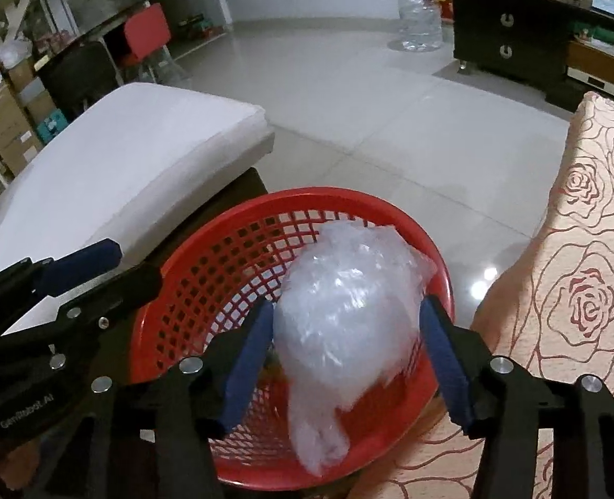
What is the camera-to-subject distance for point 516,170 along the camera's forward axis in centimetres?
77.6

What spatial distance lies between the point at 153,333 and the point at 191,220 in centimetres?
30.3

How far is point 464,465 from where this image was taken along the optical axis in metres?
0.152

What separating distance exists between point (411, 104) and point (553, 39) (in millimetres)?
646

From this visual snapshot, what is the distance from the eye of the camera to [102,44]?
1436 millimetres

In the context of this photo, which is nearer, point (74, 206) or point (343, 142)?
point (74, 206)

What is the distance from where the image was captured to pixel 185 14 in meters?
3.221

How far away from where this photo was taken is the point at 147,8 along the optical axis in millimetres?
1513

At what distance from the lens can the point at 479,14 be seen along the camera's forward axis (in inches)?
34.08

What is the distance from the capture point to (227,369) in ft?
0.266

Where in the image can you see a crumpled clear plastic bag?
[345,321]

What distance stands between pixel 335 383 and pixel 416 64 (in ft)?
5.231

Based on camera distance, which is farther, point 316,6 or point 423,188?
point 316,6

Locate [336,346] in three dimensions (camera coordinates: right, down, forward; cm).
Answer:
(1.0, 3.6, 11.7)

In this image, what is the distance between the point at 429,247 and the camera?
178 mm

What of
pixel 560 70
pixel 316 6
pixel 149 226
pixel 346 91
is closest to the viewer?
pixel 149 226

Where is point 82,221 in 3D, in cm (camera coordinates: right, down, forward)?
(-32.4, -3.2, 38.1)

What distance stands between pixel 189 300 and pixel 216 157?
250 mm
